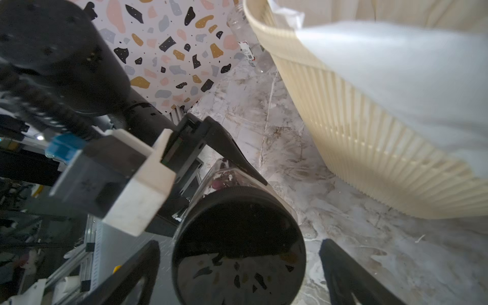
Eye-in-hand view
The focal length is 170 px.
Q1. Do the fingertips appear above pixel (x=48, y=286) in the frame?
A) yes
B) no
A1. A)

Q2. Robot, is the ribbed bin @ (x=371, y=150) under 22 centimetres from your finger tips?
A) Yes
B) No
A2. A)

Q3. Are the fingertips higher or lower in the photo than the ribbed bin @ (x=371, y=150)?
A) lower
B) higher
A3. A)

